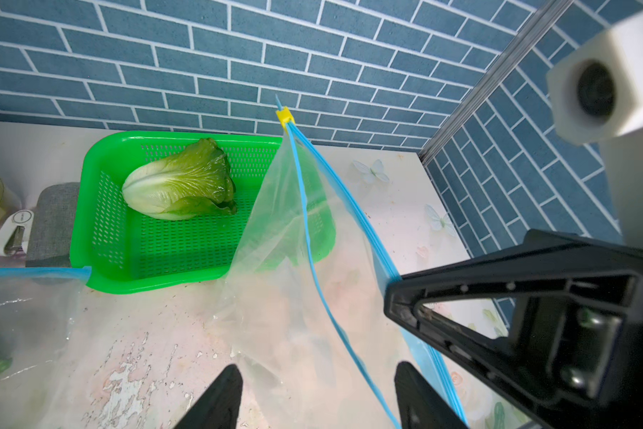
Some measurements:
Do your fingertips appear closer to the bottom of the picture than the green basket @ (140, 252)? Yes.
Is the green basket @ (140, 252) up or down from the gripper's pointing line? Move the gripper down.
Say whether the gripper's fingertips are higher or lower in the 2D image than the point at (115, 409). The gripper's fingertips are higher in the 2D image.
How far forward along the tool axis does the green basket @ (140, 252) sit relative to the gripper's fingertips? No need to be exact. 287 mm in the pointing direction.
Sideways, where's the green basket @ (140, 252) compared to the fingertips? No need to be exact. Should be 301 mm left.
